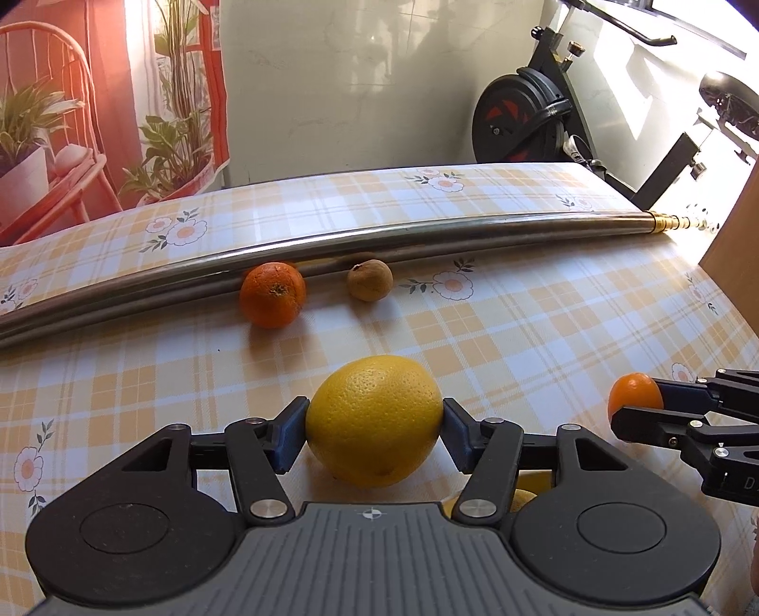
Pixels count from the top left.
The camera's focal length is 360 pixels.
> Pulled directly away from the camera, would the lemon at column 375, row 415 lead the way ahead of the brown fruit at column 370, row 279?
No.
> Using a heat-style depth colormap where near is light and far is dark, would the lemon or the brown fruit at column 370, row 279 be the lighter patch? Answer the lemon or the brown fruit at column 370, row 279.
The lemon.
> In a top-to-bottom list of what's in the photo, would the brown fruit at column 370, row 279 be placed after the lemon?
No.
